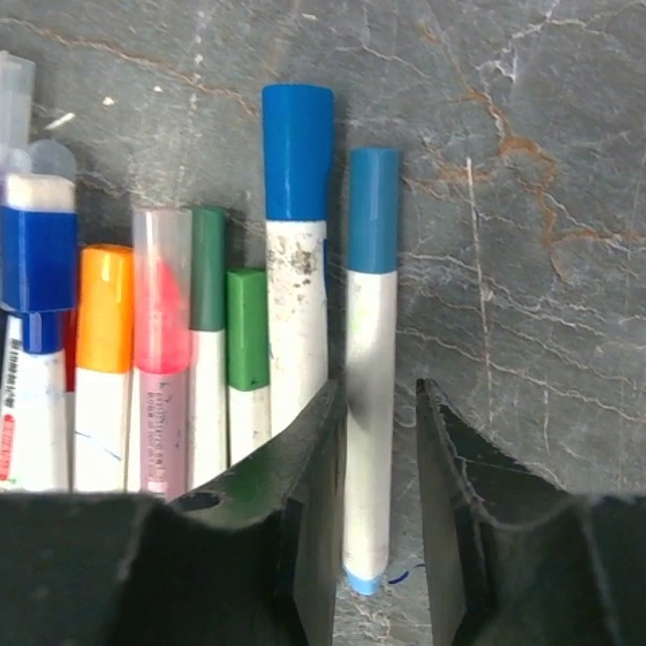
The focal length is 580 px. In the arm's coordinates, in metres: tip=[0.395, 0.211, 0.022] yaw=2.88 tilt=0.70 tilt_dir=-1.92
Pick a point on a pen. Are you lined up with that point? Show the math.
Pen: at (369, 350)
Going straight down, the gripper lands at: (380, 388)
Error right in the image ≈ -0.003 m
Error up in the image ≈ 0.011 m
Image right, in the arm's axes = (cos(yaw), sin(yaw)) = (cos(2.88), sin(2.88)) = (-0.966, 0.259)
Image up, in the arm's axes = (-sin(yaw), cos(yaw)) = (-0.259, -0.966)
Move = error right × image right + error up × image up = -0.003 × (-0.966, 0.259) + 0.011 × (-0.259, -0.966) = (0.000, -0.011) m
Goal = tip + move = (0.395, 0.211) + (0.000, -0.011) = (0.395, 0.200) m
Length of the move = √(0.000² + (-0.011)²) = 0.011 m
Lined up (within 0.02 m)? 0.011 < 0.02, so yes
